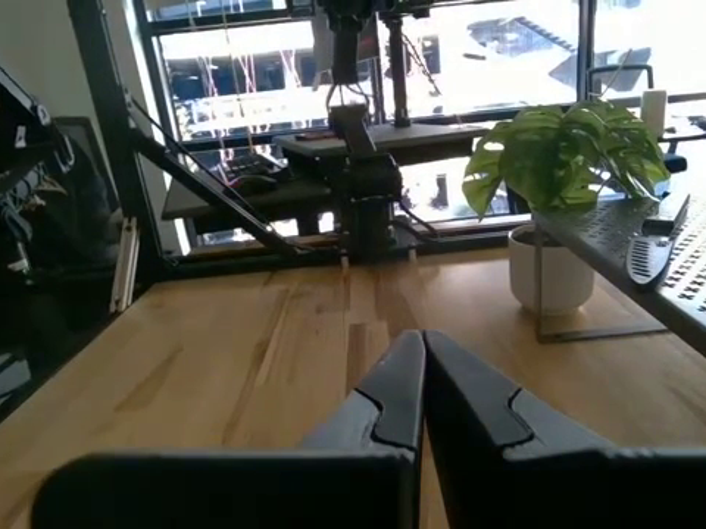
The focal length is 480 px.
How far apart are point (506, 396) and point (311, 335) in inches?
19.54

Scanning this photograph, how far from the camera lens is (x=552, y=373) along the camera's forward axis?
0.418m

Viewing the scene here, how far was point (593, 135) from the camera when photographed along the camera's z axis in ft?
1.301

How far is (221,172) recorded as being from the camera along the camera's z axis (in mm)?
1208

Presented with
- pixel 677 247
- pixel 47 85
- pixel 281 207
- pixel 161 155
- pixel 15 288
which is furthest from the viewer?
pixel 47 85

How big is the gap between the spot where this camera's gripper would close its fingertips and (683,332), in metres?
0.178

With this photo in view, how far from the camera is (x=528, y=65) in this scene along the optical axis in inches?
137.92

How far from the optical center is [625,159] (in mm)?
403

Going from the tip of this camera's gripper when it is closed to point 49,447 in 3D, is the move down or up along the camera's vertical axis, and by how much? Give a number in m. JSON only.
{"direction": "down", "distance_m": 0.141}

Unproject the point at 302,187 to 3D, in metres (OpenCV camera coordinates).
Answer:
(-0.120, -0.186, 1.156)

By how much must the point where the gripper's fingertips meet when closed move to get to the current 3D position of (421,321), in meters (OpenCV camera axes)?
(0.063, 0.048, 0.445)

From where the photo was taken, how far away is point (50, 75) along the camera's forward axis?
3.256 metres

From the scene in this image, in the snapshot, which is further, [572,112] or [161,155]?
[161,155]

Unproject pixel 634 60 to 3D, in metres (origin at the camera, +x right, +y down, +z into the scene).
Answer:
(2.126, -1.540, 3.435)

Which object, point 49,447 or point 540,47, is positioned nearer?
point 49,447

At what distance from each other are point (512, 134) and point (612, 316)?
23.2 centimetres

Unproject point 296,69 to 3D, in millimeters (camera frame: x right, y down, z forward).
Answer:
(-389, -1352, 3321)

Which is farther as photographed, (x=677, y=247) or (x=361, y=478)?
(x=677, y=247)

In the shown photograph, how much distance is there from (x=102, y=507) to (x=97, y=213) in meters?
2.185

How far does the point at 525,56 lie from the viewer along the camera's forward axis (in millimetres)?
3487

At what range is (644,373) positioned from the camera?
0.398m

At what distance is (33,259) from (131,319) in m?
0.286

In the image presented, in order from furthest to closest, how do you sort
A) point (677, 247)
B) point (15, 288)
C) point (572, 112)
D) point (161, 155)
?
point (15, 288), point (161, 155), point (572, 112), point (677, 247)

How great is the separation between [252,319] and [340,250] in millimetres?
213

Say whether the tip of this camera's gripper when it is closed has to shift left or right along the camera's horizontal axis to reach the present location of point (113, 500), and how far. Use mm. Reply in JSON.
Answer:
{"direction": "left", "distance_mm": 35}

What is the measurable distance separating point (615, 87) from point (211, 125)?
3.041 m

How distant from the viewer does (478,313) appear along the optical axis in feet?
1.801
